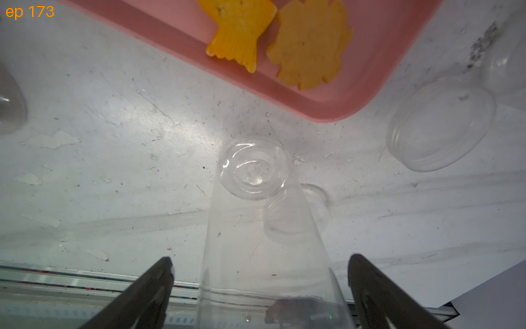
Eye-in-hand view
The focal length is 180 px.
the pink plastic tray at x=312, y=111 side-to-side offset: right by 34 mm
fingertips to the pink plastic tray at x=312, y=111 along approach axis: 62 mm
